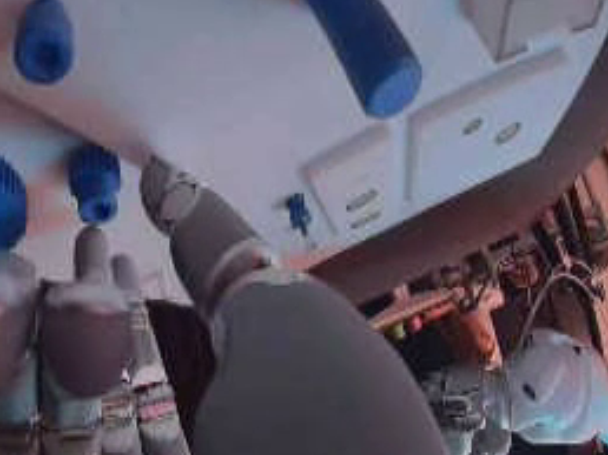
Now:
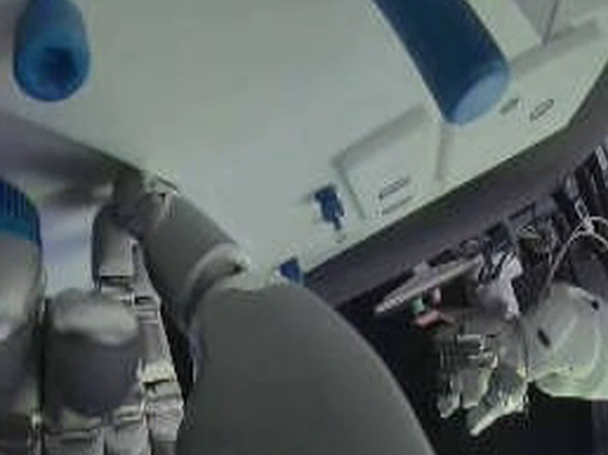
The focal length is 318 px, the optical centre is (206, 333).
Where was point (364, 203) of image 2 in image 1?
[332, 215]
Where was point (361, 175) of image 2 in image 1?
[328, 185]
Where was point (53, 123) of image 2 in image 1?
[43, 105]
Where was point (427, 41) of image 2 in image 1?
[352, 47]
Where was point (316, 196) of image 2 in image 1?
[287, 203]
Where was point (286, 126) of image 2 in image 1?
[251, 130]
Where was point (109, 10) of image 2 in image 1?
[94, 16]
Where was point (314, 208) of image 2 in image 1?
[284, 215]
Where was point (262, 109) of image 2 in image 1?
[228, 112]
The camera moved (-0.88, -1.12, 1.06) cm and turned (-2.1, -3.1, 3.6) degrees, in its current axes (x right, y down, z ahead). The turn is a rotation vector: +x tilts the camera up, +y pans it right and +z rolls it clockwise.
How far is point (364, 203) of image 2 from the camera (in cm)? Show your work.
Match in image 1: (332, 215)
Lens distortion: too large to triangulate
Estimated depth ≈ 18.0 cm
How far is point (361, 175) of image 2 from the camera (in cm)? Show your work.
Match in image 1: (328, 185)
Lens distortion: too large to triangulate
Estimated depth ≈ 14.6 cm
